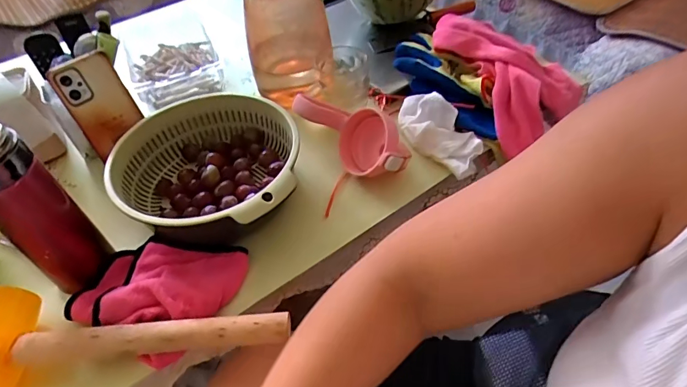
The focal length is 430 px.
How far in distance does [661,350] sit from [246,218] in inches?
13.71

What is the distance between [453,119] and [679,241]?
414mm

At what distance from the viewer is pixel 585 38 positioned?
1.068 metres

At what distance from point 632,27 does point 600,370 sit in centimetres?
99.1

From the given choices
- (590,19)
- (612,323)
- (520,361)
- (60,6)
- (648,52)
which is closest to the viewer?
(612,323)

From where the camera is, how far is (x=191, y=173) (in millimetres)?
561

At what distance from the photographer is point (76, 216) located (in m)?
0.446

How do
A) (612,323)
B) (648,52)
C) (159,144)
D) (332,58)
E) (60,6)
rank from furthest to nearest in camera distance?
(60,6) → (648,52) → (332,58) → (159,144) → (612,323)

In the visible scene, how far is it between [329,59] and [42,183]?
0.424 metres

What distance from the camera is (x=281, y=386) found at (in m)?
0.326

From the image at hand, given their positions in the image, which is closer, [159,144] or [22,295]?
[22,295]

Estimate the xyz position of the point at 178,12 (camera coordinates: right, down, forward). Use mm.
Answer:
(-392, -429, 1013)

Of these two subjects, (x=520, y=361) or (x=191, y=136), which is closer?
(x=520, y=361)

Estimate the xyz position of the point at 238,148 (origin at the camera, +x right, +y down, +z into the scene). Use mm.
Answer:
(-145, -62, 589)

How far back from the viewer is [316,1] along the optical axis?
59.5 cm

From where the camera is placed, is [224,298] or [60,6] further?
[60,6]

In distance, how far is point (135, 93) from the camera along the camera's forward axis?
685 mm

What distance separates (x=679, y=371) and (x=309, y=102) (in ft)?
1.495

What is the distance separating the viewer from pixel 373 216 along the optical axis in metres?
0.534

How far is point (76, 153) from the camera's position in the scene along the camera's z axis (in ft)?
2.048

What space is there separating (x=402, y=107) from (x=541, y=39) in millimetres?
736

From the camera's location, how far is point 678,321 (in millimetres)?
219

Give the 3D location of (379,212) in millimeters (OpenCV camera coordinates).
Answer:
(45, 24, 541)
